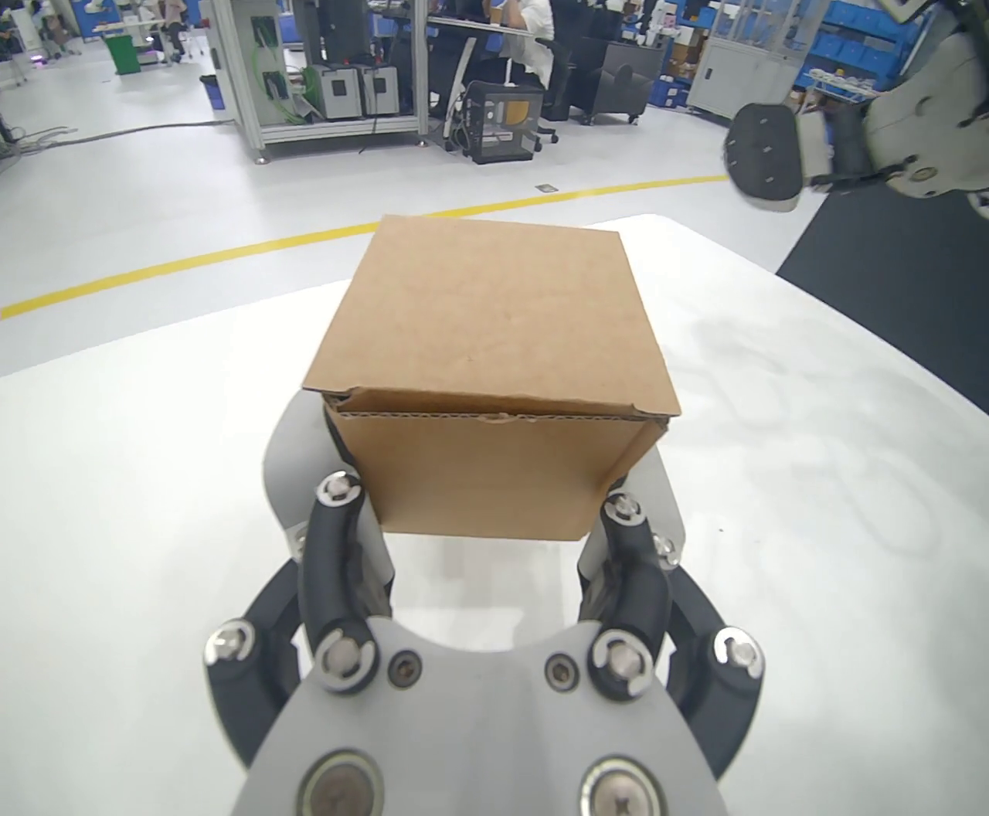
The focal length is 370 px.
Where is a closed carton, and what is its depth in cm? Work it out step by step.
Pixel: (487, 340)
Endpoints: (308, 369), (673, 388)
Apparent size = √((673 − 308)² + (388 − 369)²) = 365 px
Actual size ≈ 8.1 cm
Depth = focal length × actual size ÷ apparent size = 370 × 8.1 ÷ 365 = 8.2 cm
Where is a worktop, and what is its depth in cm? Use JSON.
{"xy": [155, 464], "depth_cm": 20.9}
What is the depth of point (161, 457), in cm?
21.3
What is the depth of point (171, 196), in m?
1.90
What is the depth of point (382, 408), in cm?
8.2
